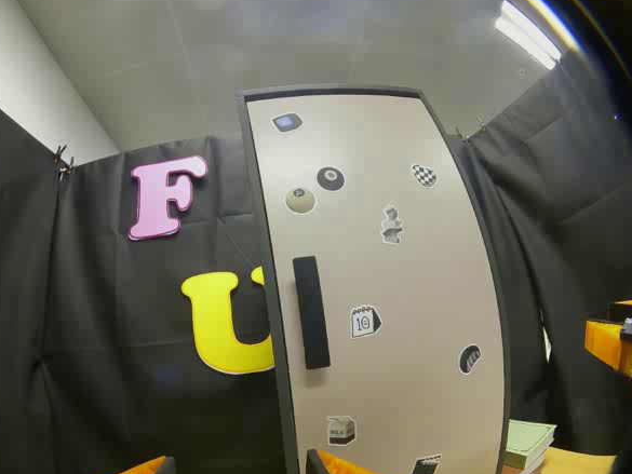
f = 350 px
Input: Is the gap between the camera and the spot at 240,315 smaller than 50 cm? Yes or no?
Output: No.
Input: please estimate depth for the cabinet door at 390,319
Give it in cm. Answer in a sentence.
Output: That's 47.1 cm.
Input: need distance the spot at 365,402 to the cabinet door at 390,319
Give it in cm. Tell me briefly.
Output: About 13.6 cm, straight-line.
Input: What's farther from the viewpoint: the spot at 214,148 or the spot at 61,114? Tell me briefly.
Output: The spot at 61,114, I'd say.
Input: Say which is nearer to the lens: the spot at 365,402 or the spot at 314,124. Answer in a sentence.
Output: The spot at 365,402 is closer to the camera.
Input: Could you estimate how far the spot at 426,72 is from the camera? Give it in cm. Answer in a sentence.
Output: The depth is 237.8 cm.
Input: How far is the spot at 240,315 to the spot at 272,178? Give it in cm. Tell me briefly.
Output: 48.7 cm
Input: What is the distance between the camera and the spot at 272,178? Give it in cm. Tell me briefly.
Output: 51.5 cm, roughly.
